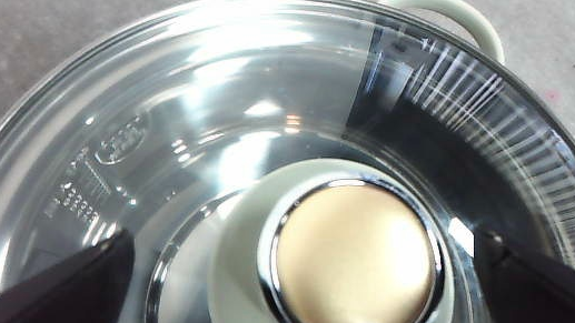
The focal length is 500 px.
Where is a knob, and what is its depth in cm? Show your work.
Position in the image: (354, 278)
Opposite edges: (299, 321), (411, 209)
Apparent span = sqrt((411 - 299)^2 + (321 - 209)^2) = 158 px
Real span ≈ 4.0 cm
Distance = focal length * real span / apparent span = 500 * 4.0 / 158 = 12.7 cm
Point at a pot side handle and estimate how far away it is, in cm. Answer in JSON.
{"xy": [440, 8], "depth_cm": 25.2}
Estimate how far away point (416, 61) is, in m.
0.226
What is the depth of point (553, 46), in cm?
39.9
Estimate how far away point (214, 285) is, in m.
0.143
